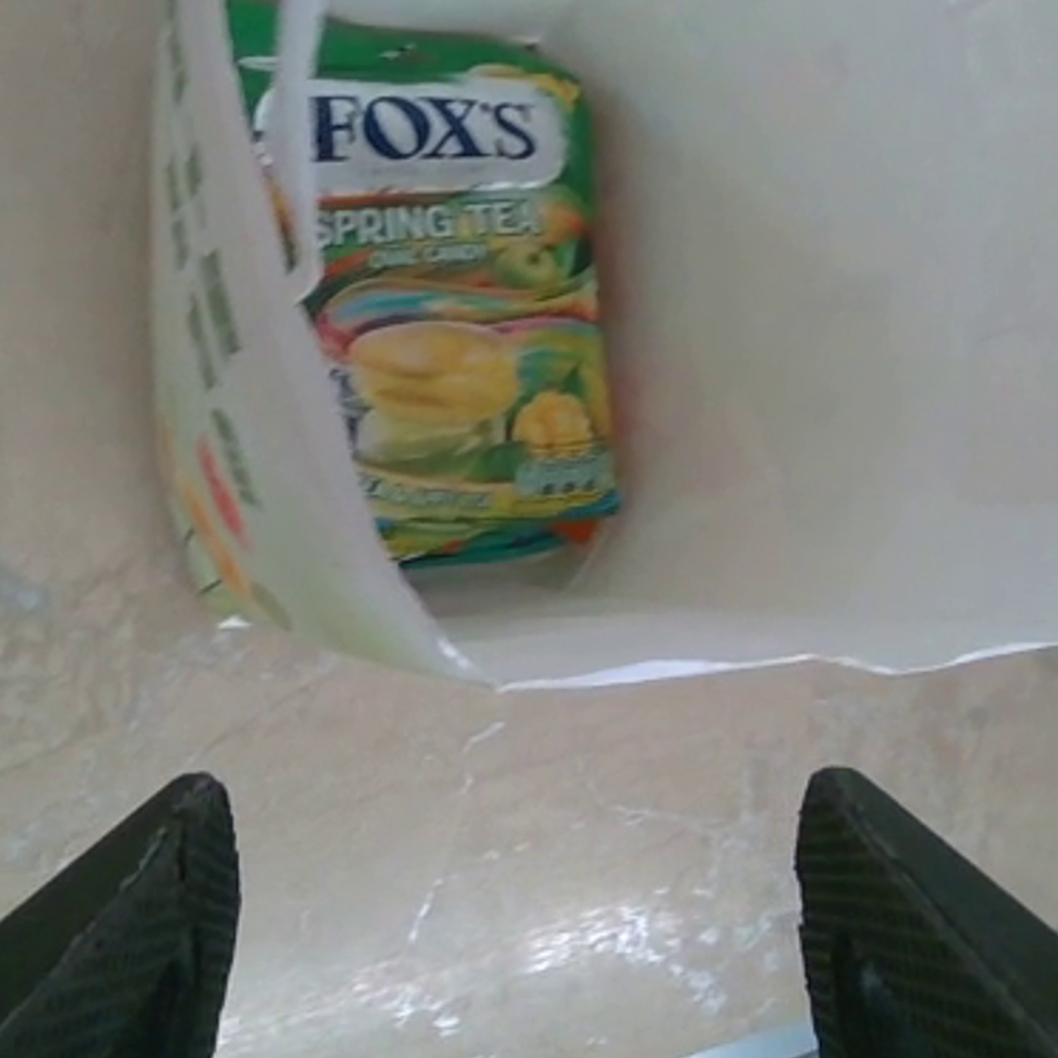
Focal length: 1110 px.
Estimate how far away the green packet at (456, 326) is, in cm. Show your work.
True span ≈ 16.7 cm
Endpoints: (434, 36), (474, 552)
Span in pixels = √((474 − 434)² + (552 − 36)²) = 518 px
Depth = focal length × true span / span in pixels = 1110 × 16.7 / 518 = 35.8 cm
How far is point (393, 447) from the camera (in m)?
0.326
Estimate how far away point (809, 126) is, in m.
0.291
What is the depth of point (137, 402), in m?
0.377
